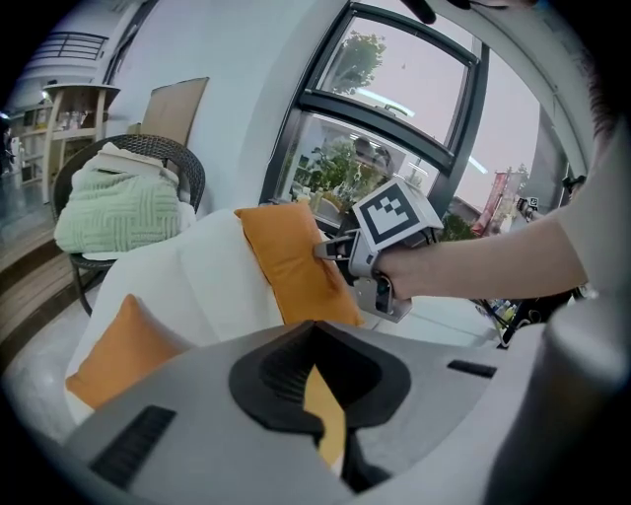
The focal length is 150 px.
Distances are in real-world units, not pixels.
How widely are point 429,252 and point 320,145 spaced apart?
2.859ft

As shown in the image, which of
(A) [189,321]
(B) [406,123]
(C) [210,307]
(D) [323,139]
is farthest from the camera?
(D) [323,139]

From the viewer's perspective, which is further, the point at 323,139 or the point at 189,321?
the point at 323,139

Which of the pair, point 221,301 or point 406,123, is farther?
point 406,123

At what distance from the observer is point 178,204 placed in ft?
0.998

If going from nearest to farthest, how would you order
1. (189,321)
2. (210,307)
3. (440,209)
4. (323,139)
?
1. (189,321)
2. (210,307)
3. (440,209)
4. (323,139)

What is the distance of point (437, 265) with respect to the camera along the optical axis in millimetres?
127

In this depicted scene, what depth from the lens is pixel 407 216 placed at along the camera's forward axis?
132 millimetres

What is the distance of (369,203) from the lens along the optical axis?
16.2 cm

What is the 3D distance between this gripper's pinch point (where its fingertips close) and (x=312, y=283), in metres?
0.149

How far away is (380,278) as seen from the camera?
0.177 m

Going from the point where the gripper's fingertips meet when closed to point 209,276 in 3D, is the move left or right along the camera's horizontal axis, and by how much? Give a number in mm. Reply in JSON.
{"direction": "left", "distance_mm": 245}

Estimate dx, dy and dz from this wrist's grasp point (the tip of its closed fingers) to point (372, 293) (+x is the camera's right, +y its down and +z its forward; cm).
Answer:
(6.8, 0.4, 7.3)

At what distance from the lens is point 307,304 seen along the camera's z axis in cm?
24.7

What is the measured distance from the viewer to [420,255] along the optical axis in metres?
0.138

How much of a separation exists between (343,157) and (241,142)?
21.63 inches

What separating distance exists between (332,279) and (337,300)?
3.8 cm

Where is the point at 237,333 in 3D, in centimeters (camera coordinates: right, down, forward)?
(-20.0, 21.9, 33.4)

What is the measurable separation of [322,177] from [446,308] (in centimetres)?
111.2

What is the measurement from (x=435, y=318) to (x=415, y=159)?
35.43 inches

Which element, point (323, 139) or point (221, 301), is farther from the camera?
point (323, 139)

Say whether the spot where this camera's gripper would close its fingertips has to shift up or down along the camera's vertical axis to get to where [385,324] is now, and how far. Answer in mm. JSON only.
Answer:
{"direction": "down", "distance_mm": 227}

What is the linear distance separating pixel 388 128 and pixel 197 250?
92.0cm

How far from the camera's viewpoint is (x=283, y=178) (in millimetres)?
869

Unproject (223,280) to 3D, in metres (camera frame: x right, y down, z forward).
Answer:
(-0.211, 0.072, 0.313)

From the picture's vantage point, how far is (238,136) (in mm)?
451

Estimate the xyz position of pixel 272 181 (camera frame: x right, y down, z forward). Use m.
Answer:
(-0.239, -0.395, 0.807)
